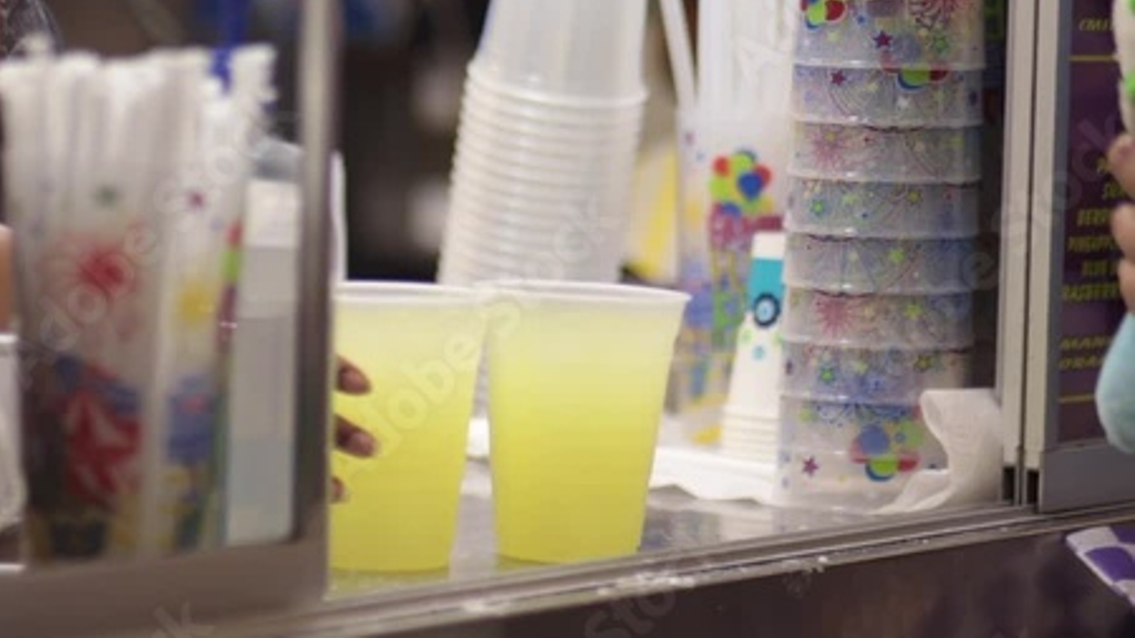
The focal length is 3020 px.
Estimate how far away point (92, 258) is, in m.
1.16
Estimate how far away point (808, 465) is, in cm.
153.8
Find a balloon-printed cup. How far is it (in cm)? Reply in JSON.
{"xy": [878, 321], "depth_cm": 153.6}
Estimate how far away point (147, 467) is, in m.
1.17
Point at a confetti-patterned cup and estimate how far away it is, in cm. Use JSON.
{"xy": [881, 210], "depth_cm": 153.2}
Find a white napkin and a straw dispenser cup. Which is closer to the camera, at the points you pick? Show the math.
White napkin: at (962, 452), depth ~ 150.5 cm
Straw dispenser cup: at (129, 291), depth ~ 116.5 cm
Comparison: 116.5 < 150.5
Closer: straw dispenser cup
